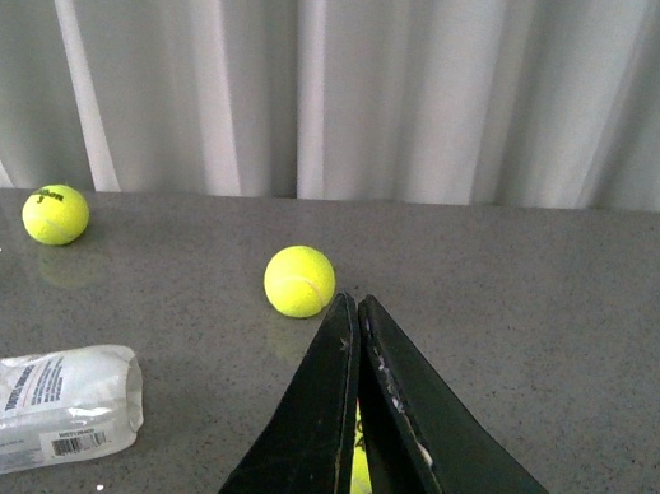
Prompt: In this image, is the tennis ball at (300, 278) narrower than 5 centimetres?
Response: no

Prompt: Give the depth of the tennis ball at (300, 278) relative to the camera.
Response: approximately 46.2 centimetres

